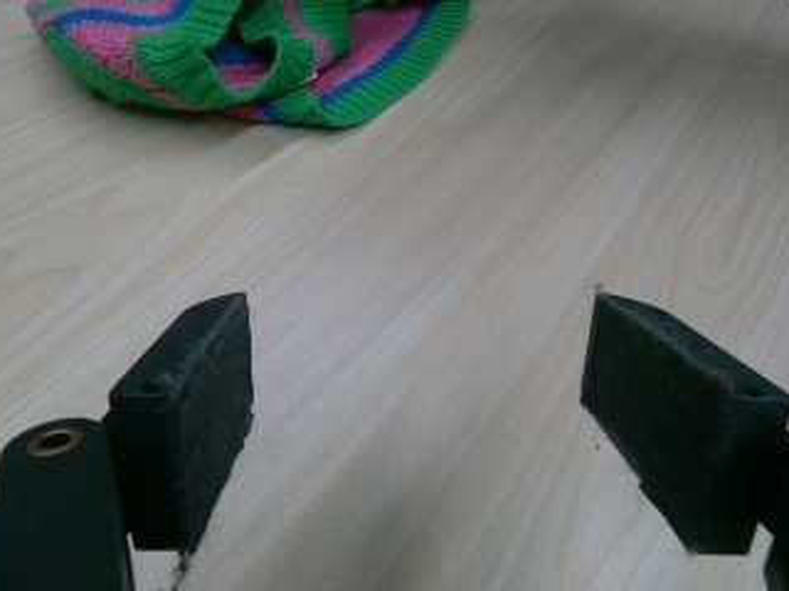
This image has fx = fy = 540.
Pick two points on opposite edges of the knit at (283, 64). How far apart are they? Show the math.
Actual size ~ 15.9 cm
Edge pixels: (65, 64), (432, 64)
Size in pixels = 432 - 65 = 367 px
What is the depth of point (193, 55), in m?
0.19
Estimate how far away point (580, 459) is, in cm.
14.9
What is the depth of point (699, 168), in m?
0.23
